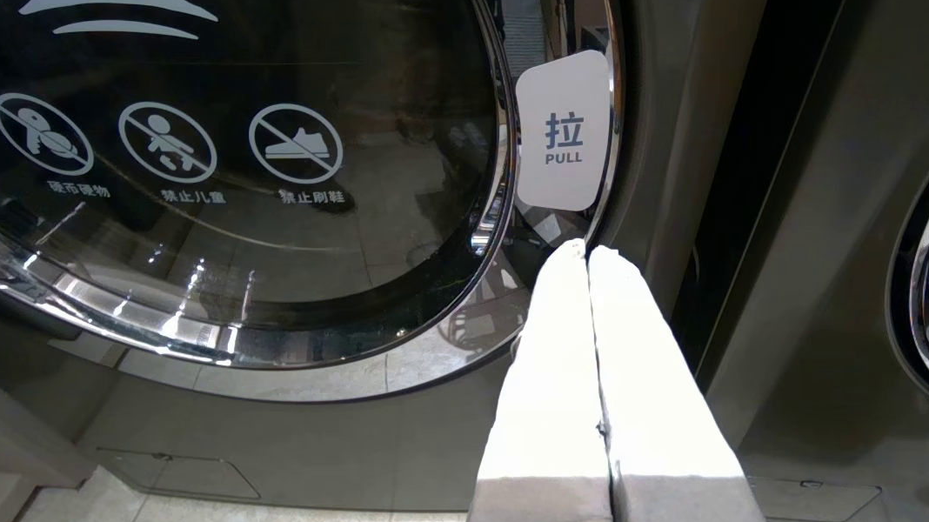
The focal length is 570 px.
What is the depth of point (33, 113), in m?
0.327
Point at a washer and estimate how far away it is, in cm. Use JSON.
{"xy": [253, 311], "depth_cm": 45.3}
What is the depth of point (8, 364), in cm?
52.4
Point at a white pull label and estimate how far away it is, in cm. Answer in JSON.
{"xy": [563, 90], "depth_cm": 30.2}
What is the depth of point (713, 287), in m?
0.486
